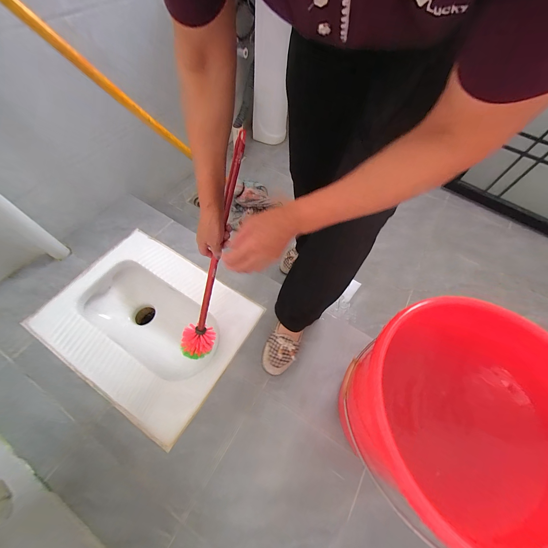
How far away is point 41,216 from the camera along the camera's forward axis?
2.450 feet

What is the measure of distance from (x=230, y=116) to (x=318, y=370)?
0.638 m

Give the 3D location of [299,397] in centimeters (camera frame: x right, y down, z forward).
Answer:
(6.8, 33.3, 65.0)

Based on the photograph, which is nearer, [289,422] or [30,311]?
[289,422]

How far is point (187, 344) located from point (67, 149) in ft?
2.594

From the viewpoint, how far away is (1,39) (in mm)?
558

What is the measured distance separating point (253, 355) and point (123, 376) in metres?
0.352

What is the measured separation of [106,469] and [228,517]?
0.296m

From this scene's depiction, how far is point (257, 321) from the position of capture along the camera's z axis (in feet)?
2.439

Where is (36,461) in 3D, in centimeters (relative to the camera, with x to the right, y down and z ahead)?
(-54.4, 43.0, 55.3)

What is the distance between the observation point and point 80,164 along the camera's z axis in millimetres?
865

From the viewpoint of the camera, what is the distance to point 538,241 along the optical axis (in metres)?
1.137

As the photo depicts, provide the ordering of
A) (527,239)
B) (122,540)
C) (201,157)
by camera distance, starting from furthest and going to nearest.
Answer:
1. (527,239)
2. (122,540)
3. (201,157)

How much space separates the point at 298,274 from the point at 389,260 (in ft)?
2.027

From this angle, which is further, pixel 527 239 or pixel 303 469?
pixel 527 239

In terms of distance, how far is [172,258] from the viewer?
0.850 meters

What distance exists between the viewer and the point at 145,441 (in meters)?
0.585

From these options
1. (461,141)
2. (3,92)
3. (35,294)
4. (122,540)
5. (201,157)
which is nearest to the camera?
(461,141)

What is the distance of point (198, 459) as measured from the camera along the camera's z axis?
575mm

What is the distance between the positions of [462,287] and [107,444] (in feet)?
4.292

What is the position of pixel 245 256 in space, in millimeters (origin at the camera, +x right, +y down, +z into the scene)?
(-42, -26, 360)

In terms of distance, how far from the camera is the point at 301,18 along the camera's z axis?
0.218m

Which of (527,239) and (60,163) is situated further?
(527,239)
